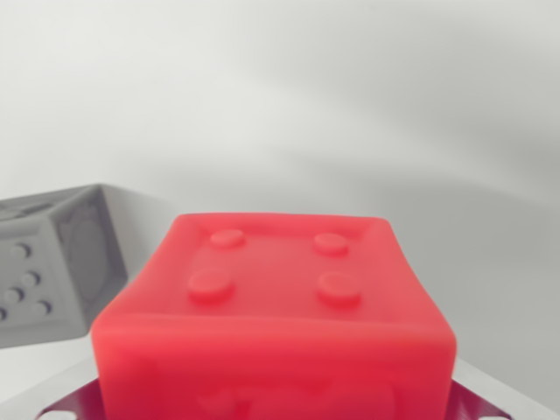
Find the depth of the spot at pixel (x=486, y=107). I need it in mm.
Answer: Around 211 mm
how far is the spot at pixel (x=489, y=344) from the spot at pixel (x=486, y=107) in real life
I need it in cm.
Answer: Around 12.8 cm
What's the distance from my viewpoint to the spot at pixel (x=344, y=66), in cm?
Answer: Around 20.6 cm
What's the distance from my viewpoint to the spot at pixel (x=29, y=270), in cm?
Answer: Around 18.0 cm
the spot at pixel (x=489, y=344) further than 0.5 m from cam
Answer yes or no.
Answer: No
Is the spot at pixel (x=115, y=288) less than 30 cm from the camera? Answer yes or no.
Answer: Yes
